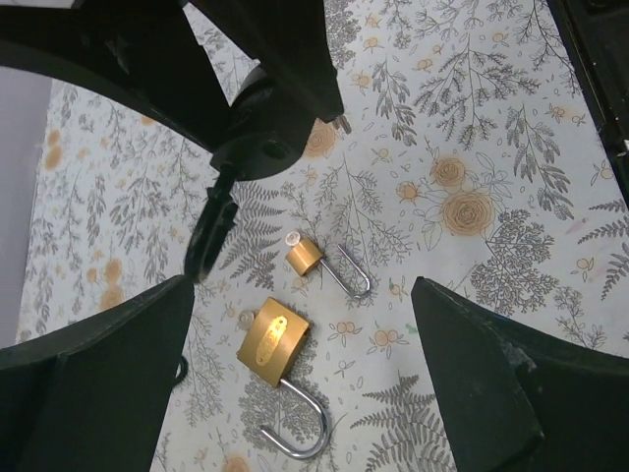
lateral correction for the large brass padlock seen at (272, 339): left
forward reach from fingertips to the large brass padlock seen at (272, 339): 7.1 centimeters
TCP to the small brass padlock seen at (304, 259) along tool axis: 13.6 centimeters
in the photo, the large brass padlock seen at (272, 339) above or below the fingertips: below
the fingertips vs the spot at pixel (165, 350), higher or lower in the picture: higher
